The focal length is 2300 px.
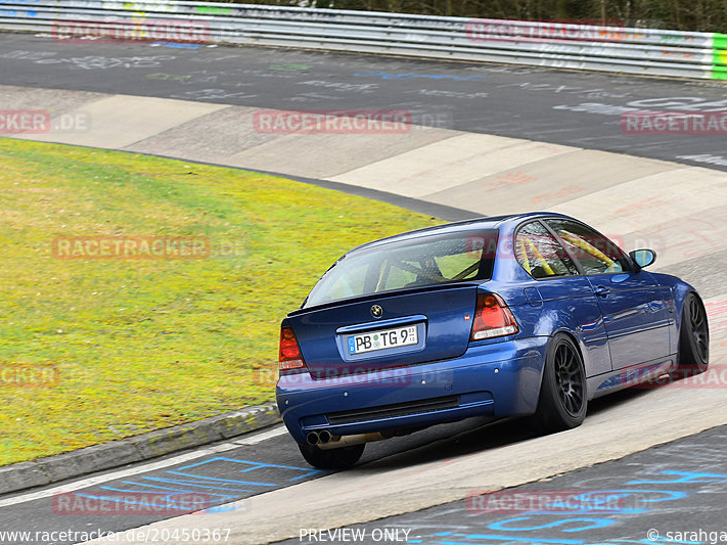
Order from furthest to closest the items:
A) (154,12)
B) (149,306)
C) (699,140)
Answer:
(154,12), (699,140), (149,306)

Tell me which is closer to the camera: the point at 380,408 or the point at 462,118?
the point at 380,408

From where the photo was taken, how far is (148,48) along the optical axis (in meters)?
64.8

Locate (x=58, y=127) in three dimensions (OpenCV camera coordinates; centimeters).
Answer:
(-651, -310, 4904)

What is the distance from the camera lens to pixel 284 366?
1462cm

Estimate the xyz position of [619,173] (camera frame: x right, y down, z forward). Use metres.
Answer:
(3.87, -1.50, 34.83)

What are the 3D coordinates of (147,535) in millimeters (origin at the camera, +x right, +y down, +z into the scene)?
(-1115, 1358, 11871)

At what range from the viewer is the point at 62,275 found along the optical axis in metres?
26.7

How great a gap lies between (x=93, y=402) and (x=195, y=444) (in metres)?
1.72

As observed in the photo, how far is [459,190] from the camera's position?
35.8 meters

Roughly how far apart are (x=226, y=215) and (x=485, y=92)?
17.6 meters

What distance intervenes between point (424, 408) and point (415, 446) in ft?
6.70

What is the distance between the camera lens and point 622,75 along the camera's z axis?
50.7 m

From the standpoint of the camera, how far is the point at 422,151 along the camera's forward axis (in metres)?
40.8

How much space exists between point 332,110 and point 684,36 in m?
7.71

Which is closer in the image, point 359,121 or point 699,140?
point 699,140

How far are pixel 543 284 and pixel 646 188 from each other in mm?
18825

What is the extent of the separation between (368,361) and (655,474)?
9.00 ft

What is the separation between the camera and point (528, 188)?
3485cm

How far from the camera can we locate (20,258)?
2797 cm

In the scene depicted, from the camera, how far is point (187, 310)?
23931 mm

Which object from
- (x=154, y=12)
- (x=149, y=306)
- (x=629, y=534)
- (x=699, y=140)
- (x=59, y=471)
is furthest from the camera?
(x=154, y=12)

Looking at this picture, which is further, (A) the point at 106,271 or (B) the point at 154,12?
(B) the point at 154,12
